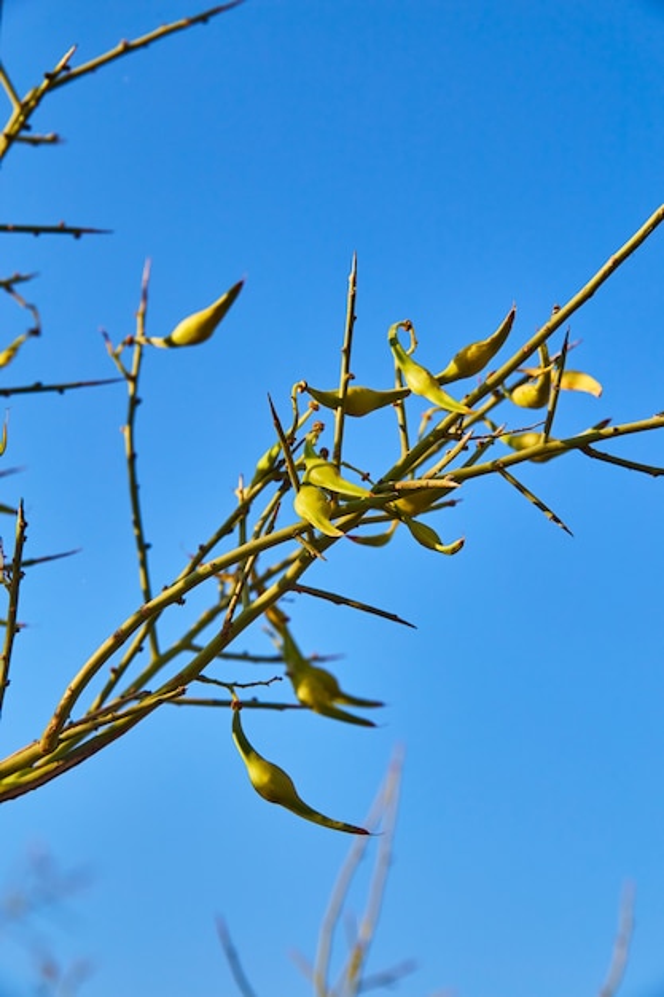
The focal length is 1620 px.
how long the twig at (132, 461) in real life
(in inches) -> Somewhere around 5.1 inches.
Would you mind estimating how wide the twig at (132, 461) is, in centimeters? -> Approximately 0.3 centimeters.
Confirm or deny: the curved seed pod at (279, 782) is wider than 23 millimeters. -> No
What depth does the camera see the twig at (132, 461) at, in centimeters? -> The twig at (132, 461) sits about 52.6 centimeters away.
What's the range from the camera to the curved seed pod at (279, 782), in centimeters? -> I'd estimate 44.0 centimeters.
